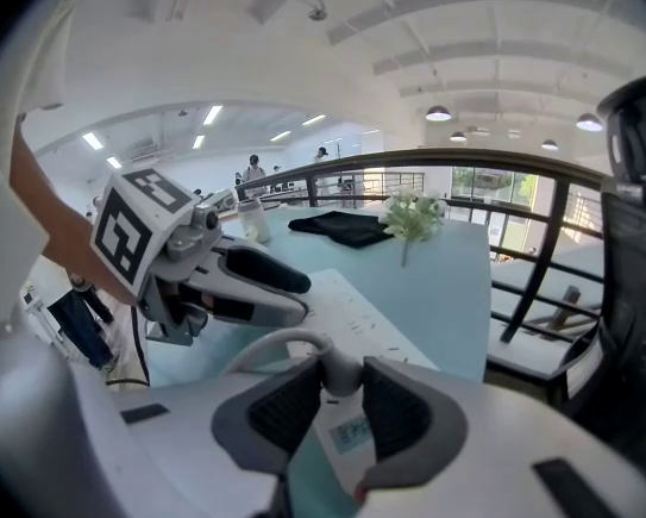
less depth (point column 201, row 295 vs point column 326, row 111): Point column 201, row 295
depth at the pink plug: Not in frame
